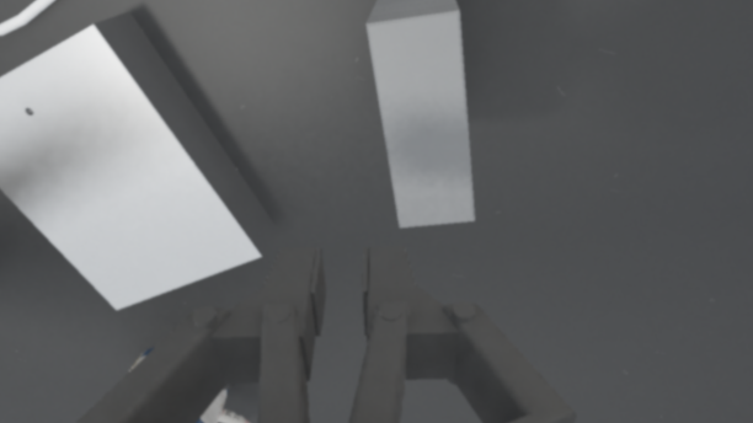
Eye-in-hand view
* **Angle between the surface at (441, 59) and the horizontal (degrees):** 0
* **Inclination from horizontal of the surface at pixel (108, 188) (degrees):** 0
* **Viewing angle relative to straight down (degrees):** 32
